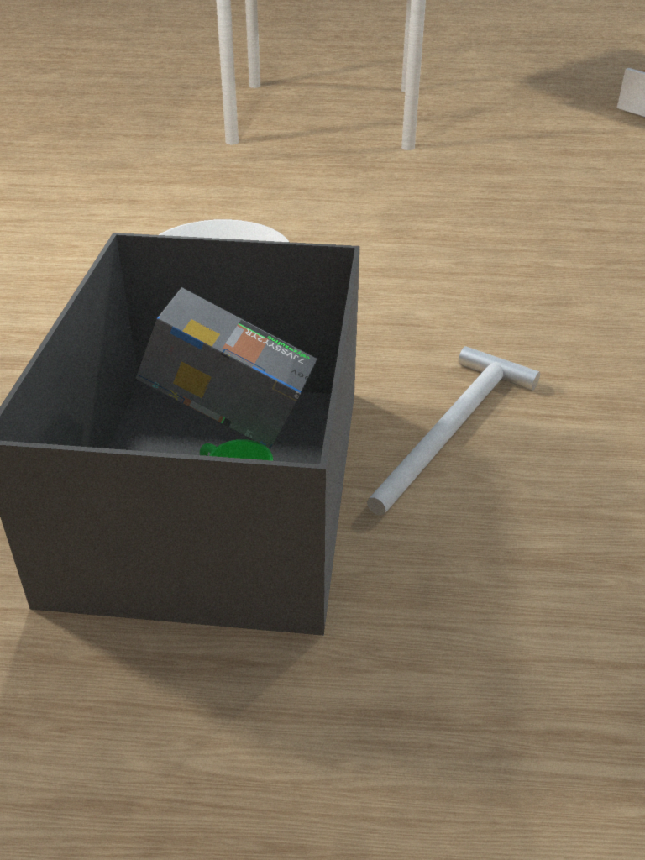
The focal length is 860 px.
Is the box at (224,367) at a shallower depth than the hammer at (451,422)?
Answer:
yes
Next: the spot at pixel (159,351) or the spot at pixel (87,253), which is closer to the camera?
Answer:
the spot at pixel (159,351)
Checking: how far is the spot at pixel (626,745) from my camera right now?
Answer:
0.762 metres
Find the depth of the spot at pixel (420,45).
Answer:
1.708 metres
Estimate the distance that separates the box at (224,367) and the hammer at (451,422).
Answer:
0.325 metres
Distance between the spot at pixel (159,351) and the spot at pixel (309,395) please
Answer:
0.295 metres
How far from the camera would you say the spot at pixel (119,264) is?
Answer:
1.062 metres
